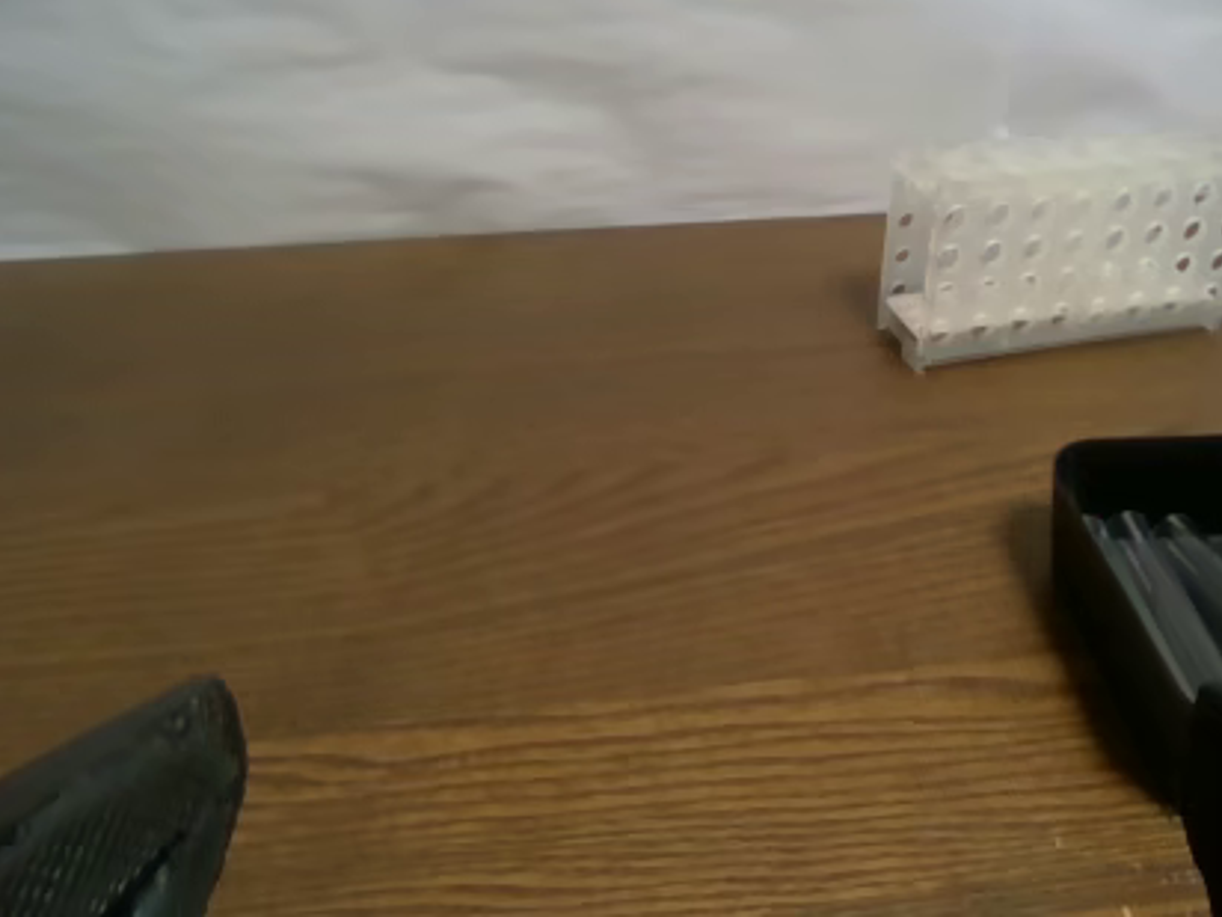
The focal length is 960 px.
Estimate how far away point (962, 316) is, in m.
0.476
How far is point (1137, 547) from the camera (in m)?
0.358
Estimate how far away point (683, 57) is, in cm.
57.8
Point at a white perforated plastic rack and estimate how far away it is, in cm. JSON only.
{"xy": [1063, 238], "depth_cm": 46.1}
